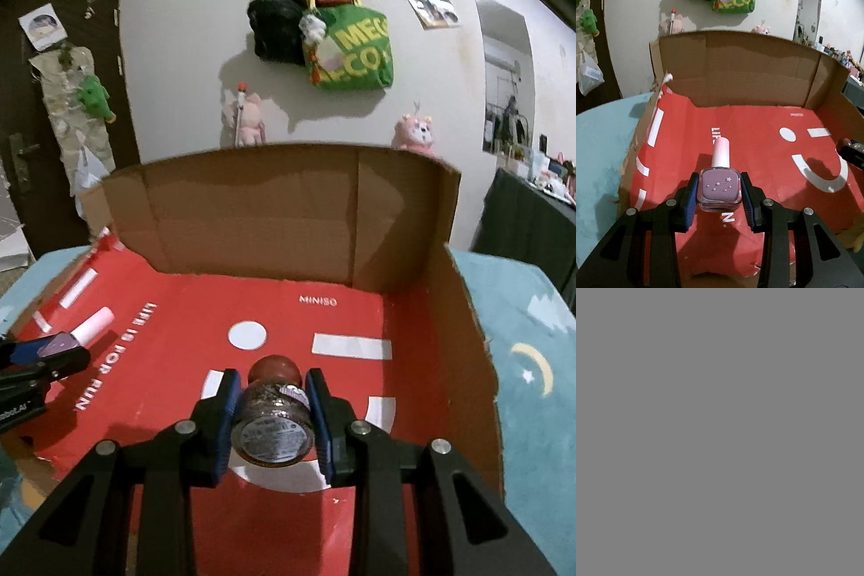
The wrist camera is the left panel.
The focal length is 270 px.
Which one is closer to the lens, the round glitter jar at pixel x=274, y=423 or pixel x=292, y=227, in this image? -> the round glitter jar at pixel x=274, y=423
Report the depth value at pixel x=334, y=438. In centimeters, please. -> about 7.0 centimeters
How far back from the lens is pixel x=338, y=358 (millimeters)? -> about 204 millimeters
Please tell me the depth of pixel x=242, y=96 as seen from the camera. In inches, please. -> about 36.4 inches
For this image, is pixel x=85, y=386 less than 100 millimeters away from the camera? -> no
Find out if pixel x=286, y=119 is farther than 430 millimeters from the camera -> yes
